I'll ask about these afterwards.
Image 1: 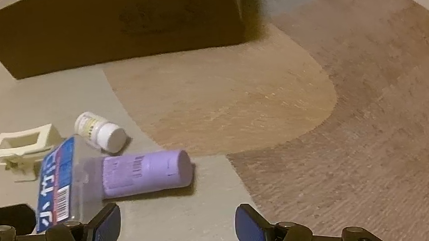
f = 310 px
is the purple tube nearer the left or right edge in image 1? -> left
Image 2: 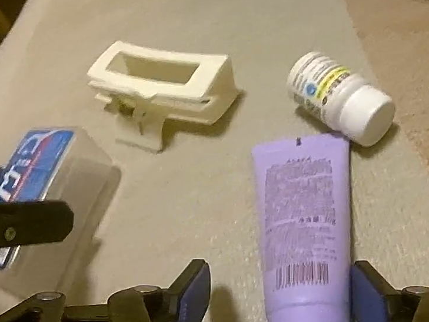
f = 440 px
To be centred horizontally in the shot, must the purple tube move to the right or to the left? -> left
